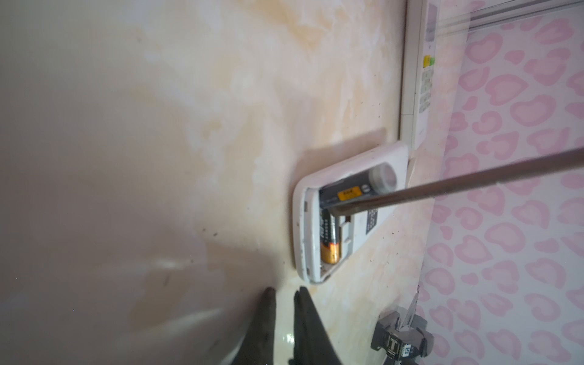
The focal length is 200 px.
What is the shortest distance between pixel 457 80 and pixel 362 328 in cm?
60.5

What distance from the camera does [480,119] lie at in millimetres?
563

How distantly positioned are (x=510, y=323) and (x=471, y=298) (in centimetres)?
7.9

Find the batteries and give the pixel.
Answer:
[330,235]

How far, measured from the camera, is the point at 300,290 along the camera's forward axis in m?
0.089

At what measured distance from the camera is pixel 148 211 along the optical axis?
2.15 inches

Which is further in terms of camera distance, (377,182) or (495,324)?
(495,324)

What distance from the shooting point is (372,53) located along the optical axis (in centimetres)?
13.9

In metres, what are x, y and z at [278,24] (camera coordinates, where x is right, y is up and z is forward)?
(-0.002, 0.056, 0.077)

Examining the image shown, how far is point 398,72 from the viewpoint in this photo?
0.183 meters

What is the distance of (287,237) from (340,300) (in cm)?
10.1

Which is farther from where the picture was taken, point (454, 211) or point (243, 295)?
point (454, 211)

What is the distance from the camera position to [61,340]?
46mm

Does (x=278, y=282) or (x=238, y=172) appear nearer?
(x=238, y=172)

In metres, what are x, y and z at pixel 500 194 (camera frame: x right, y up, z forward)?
(0.572, -0.030, 0.537)

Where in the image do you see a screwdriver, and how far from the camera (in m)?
[443, 186], 0.069 m

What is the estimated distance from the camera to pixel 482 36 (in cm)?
56.0

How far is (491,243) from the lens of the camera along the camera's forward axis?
0.546 metres

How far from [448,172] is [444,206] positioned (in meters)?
0.096
